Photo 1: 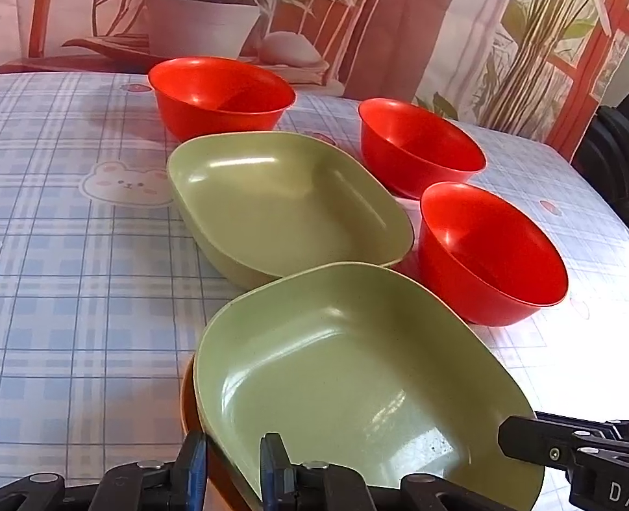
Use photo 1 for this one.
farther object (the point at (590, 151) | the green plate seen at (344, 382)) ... The point at (590, 151)
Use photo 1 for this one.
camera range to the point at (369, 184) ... 0.33 metres
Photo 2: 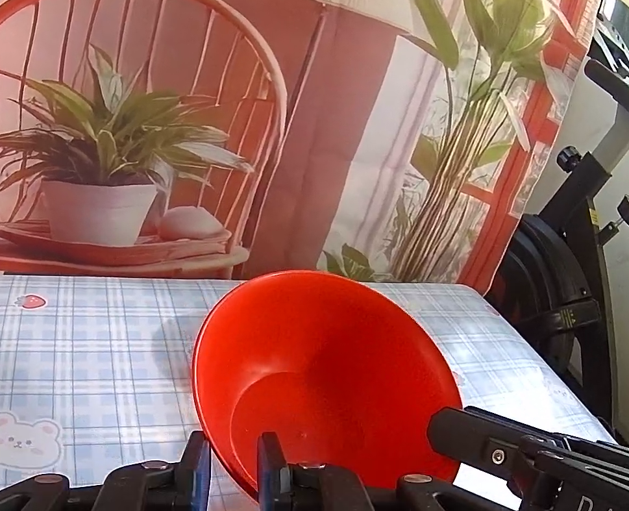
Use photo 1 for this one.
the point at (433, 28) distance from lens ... 0.61 metres
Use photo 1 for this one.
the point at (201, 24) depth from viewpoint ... 0.52 metres
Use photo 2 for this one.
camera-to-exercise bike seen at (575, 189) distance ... 0.82 metres
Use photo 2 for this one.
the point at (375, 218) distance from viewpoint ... 0.71 metres
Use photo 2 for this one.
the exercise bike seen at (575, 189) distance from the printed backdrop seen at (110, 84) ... 0.79 metres
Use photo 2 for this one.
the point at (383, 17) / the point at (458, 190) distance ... 0.30 metres
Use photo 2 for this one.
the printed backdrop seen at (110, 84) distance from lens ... 0.46 metres
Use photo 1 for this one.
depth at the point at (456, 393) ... 0.22 metres
